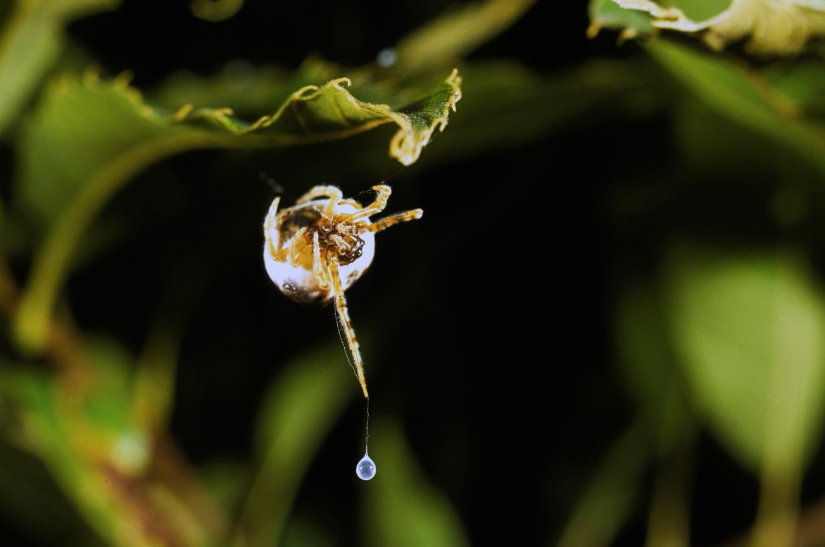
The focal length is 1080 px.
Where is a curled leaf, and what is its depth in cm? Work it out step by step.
Pixel: (144, 136)
Edges: (21, 195), (457, 73)
Span in the image = √((457 − 21)² + (195 − 73)²) = 453 px
True span ≈ 5.1 cm
Depth = focal length × true span ÷ span in the image = 1080 × 5.1 ÷ 453 = 12.2 cm
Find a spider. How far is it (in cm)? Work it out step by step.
Pixel: (326, 250)
Edges: (329, 185), (364, 395)
Span in the image = √((364 − 329)² + (395 − 185)²) = 213 px
True span ≈ 2.1 cm
Depth = focal length × true span ÷ span in the image = 1080 × 2.1 ÷ 213 = 10.6 cm
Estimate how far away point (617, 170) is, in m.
0.16
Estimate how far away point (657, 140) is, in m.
0.16
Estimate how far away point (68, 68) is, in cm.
14.9
